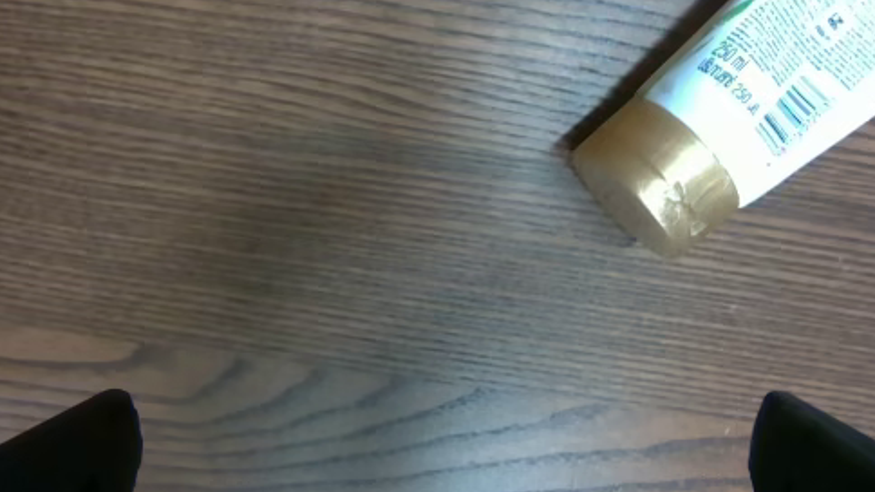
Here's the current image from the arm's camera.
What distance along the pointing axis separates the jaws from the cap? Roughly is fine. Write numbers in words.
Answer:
Nine centimetres
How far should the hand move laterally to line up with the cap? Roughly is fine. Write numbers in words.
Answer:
Right six centimetres
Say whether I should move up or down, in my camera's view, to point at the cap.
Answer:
Up
